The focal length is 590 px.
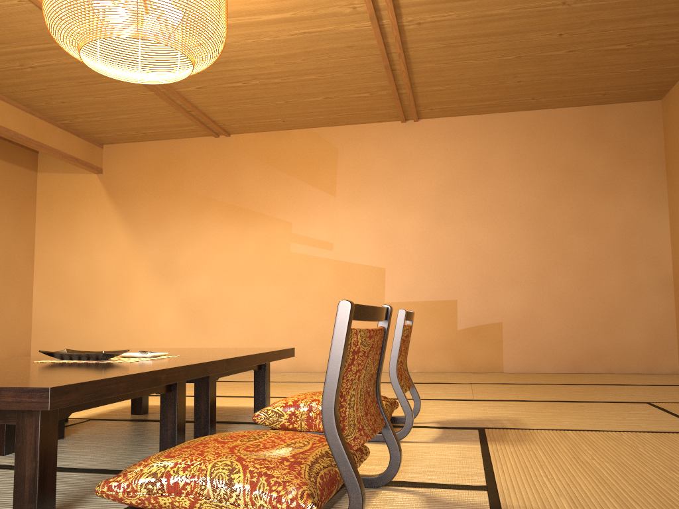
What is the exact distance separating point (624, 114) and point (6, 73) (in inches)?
212

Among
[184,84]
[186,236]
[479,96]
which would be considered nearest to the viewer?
[184,84]

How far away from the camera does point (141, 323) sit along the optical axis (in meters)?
6.29

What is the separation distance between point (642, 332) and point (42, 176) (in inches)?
255

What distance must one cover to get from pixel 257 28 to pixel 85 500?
3.28 metres

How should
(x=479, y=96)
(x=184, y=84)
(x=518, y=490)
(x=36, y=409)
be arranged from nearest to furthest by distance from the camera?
(x=36, y=409), (x=518, y=490), (x=184, y=84), (x=479, y=96)

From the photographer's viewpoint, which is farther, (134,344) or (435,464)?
(134,344)

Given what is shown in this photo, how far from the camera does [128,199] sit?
21.2 ft

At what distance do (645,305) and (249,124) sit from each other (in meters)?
4.14

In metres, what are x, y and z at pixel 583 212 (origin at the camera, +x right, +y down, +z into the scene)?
(2.28, -0.50, 5.48)

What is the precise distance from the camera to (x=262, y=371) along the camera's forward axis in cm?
310

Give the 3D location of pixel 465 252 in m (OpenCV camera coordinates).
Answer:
(1.22, -0.14, 5.67)

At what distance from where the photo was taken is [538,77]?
4.90 metres

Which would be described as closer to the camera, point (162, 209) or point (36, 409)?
point (36, 409)

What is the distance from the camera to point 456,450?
2.25 metres

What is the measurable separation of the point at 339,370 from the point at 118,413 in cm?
235

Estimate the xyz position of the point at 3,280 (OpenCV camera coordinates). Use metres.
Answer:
(-3.53, 0.14, 6.17)

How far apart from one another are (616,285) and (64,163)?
5942 mm

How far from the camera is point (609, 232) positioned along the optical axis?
5.42m

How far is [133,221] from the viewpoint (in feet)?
21.1

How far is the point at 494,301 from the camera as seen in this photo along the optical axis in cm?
557

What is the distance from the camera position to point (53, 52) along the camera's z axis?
4.33 metres

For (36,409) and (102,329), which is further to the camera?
(102,329)
